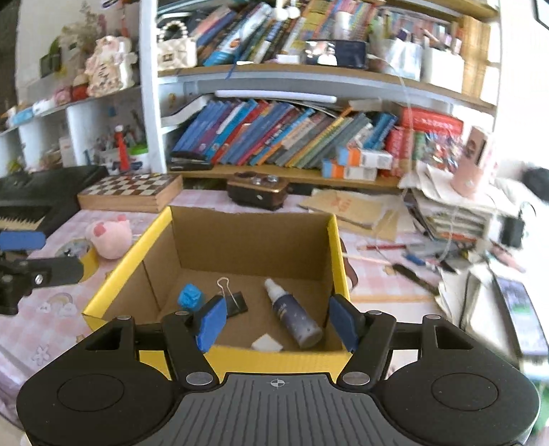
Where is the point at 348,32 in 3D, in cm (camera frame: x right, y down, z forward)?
(17.7, -46.8, 51.4)

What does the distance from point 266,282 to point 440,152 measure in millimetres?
589

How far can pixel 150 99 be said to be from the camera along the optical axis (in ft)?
1.958

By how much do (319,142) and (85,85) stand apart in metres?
0.789

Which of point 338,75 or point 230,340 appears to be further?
point 338,75

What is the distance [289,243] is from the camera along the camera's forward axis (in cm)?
37.4

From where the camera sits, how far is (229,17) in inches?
21.09

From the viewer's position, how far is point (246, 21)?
52.1 cm

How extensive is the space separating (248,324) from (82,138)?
3.115ft

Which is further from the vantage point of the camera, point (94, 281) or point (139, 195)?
point (139, 195)

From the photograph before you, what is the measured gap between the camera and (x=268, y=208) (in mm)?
603

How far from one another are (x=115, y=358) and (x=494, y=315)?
0.421 m

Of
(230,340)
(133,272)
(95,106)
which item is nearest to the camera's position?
(133,272)

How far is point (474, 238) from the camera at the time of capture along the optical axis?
0.463m

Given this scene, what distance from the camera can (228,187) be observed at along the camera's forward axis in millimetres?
620

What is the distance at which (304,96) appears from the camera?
2.067 ft

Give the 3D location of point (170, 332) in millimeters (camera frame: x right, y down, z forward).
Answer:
(-34, 36, 78)

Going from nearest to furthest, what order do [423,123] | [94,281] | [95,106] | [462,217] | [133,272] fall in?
[133,272], [94,281], [462,217], [423,123], [95,106]

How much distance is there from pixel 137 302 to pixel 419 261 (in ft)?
1.504

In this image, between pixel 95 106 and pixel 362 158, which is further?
pixel 95 106

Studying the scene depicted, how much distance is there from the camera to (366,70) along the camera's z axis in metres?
0.526

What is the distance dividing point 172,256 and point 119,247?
126 millimetres

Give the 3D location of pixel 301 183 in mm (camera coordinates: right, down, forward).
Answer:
(74, -107, 725)
